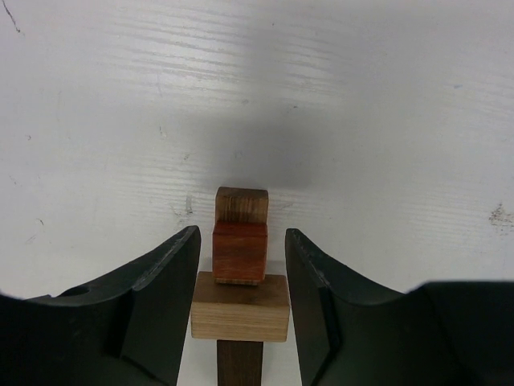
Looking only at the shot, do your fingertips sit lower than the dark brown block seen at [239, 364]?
No.
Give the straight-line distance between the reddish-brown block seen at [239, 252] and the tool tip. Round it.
~1 in.
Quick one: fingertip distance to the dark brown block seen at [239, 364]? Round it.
~4 in.
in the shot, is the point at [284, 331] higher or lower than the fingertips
Lower.
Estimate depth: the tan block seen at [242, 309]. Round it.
~7 in.
